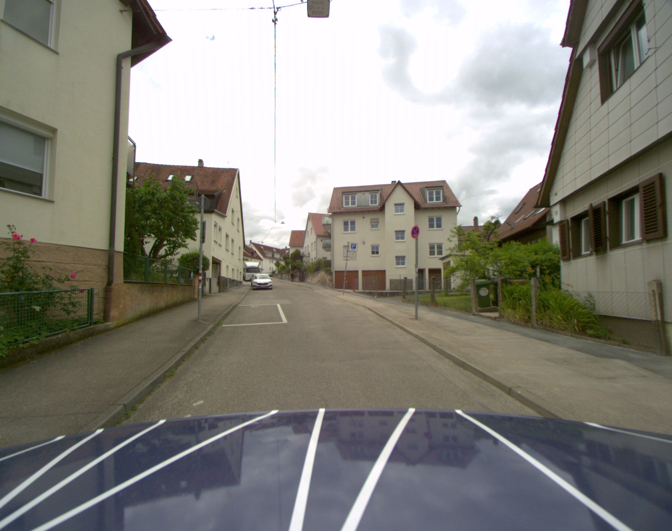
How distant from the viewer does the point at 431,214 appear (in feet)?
90.7

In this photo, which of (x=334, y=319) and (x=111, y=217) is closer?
(x=111, y=217)

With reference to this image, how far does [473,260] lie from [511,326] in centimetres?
297

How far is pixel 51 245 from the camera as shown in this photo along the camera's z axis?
4.92 meters

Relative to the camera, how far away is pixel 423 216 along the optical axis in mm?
27728

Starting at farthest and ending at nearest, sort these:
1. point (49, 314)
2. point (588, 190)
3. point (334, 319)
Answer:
point (334, 319), point (588, 190), point (49, 314)

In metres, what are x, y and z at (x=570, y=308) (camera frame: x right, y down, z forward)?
(5.42, 1.01, 6.46)

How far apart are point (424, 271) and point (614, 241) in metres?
22.7

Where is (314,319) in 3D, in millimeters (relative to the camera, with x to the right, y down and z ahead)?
(-807, 1938, 9377)

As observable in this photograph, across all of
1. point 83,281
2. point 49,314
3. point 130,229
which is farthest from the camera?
point 130,229

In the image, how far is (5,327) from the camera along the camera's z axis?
13.0ft

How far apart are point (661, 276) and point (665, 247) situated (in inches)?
18.1

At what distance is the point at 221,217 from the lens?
67.8ft

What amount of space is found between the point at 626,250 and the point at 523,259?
515cm

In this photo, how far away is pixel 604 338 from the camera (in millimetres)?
5836

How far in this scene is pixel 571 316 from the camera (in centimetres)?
615

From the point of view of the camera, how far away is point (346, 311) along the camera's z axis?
12.9 m

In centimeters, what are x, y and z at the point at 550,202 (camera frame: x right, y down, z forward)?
(593, -174, 783)

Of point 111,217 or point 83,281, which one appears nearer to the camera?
point 83,281

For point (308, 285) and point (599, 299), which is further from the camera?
point (308, 285)

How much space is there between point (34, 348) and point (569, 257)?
37.1ft

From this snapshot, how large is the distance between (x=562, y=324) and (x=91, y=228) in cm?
1056

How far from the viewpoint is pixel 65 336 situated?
451cm
